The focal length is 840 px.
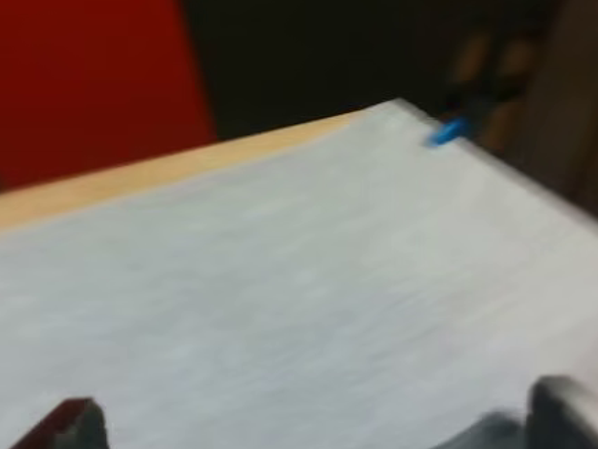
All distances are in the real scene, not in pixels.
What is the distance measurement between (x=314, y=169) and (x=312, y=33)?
0.54 m

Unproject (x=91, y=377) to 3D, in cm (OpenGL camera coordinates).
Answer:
(-12.3, -9.1, -49.7)

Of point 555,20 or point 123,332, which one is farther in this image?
point 555,20

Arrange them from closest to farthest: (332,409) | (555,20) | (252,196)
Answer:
(332,409) < (252,196) < (555,20)

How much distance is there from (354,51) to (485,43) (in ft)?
0.92

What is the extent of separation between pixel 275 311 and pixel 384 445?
0.12 meters

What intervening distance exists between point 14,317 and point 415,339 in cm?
25.8

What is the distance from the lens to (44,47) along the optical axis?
38.40 inches

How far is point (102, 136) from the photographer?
1103mm

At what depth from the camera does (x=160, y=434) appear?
0.47m

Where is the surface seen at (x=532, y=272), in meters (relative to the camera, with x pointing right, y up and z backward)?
(0.173, -0.036, -0.630)

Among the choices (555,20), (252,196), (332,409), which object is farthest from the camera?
(555,20)

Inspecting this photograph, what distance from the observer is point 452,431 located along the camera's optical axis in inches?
19.45

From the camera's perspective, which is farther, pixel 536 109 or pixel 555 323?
pixel 536 109

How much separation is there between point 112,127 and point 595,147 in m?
0.77

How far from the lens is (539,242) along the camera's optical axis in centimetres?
66.4

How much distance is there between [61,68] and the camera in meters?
1.00

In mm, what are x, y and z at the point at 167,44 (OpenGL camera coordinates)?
(-167, 229, -1079)

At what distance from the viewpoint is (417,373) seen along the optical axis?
0.53 meters

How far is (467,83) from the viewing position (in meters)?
1.46

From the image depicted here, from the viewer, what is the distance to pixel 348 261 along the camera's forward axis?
614 millimetres

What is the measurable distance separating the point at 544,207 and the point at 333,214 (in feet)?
0.60

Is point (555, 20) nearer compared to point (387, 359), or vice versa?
point (387, 359)
